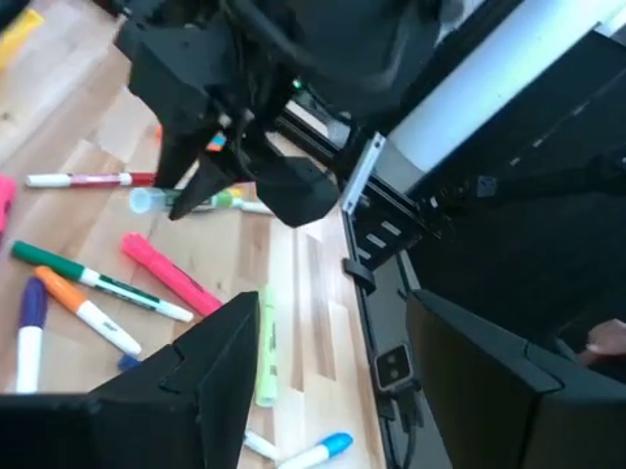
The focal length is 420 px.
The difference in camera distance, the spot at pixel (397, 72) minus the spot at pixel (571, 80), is -230 centimetres.
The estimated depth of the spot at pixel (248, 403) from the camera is 9 centimetres.
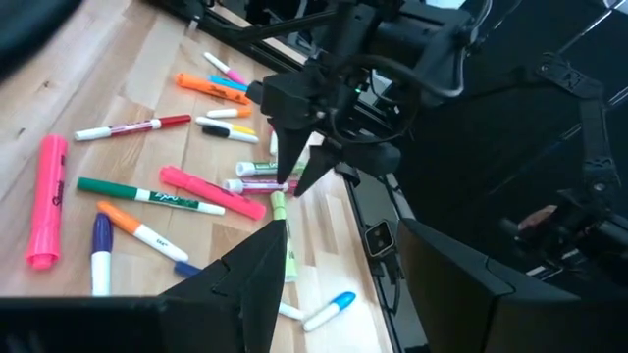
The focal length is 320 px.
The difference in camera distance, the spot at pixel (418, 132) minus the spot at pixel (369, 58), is 238 centimetres.
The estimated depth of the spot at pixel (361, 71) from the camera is 30 centimetres.
